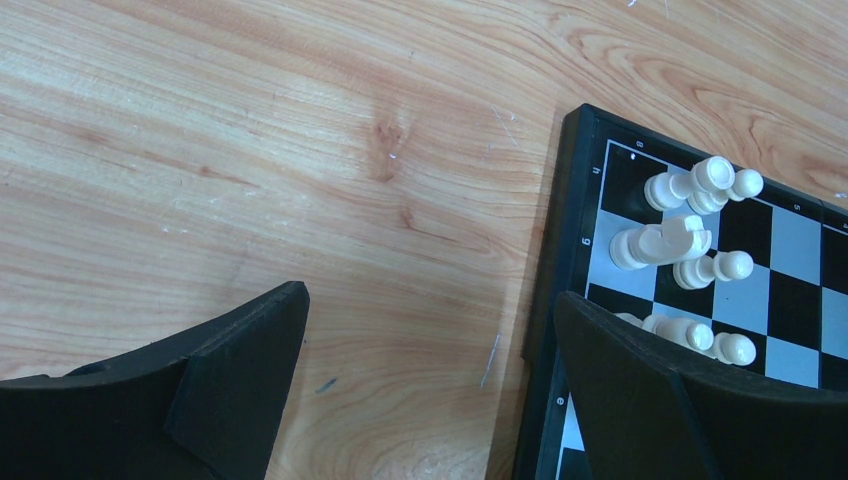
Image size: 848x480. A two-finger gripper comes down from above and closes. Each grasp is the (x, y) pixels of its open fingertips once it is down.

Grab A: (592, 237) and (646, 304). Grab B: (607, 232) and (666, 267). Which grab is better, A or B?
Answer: B

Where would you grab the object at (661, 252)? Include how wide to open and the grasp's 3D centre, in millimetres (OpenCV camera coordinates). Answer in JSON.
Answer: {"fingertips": [[621, 287], [652, 208]], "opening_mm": 37, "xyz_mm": [81, 1, 170]}

